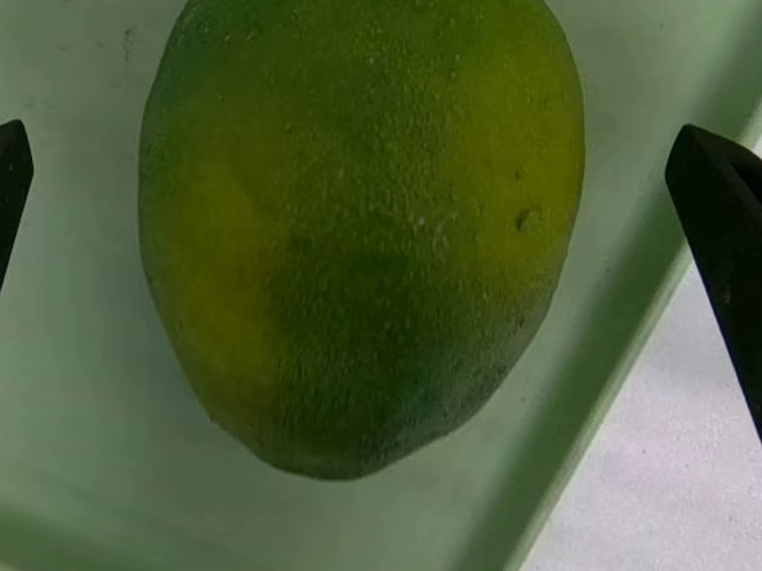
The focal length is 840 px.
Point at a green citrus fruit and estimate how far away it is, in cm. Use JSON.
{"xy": [359, 184], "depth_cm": 9.6}
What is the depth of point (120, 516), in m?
0.185
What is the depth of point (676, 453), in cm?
16.8
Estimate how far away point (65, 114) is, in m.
0.164
